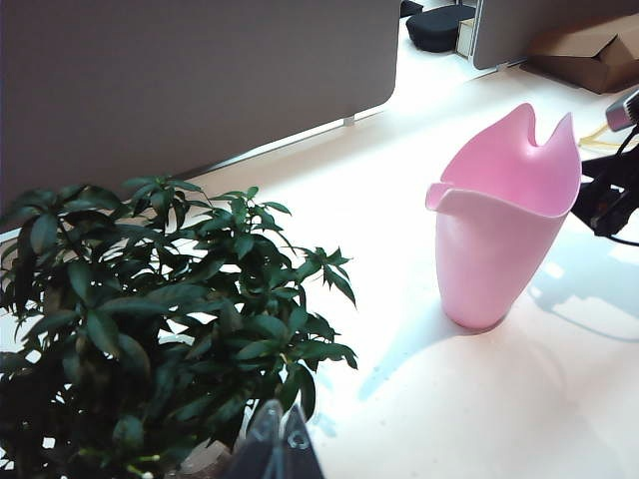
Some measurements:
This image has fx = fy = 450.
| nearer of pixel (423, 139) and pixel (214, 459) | pixel (214, 459) |
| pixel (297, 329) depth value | 22.2 cm |
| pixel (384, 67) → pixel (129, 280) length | 74.0 cm |
